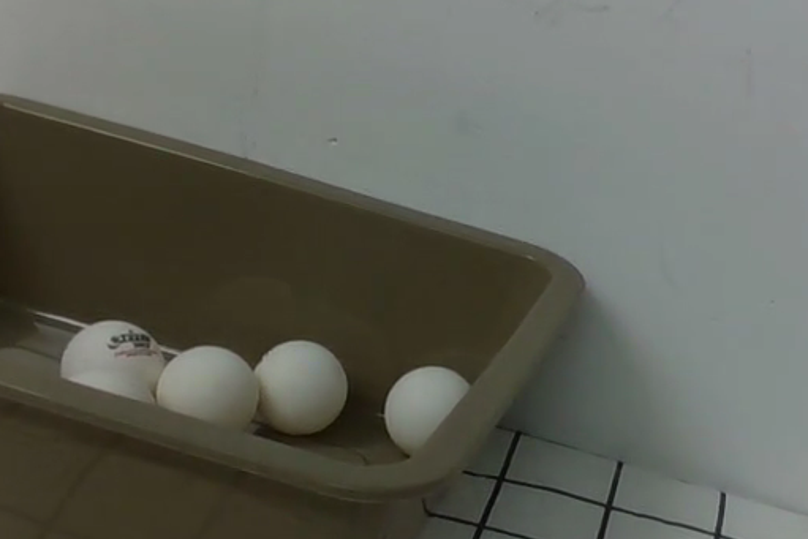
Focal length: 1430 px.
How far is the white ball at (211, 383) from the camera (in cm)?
56.6
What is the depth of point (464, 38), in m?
0.595
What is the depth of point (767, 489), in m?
0.643
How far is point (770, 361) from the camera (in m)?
0.618
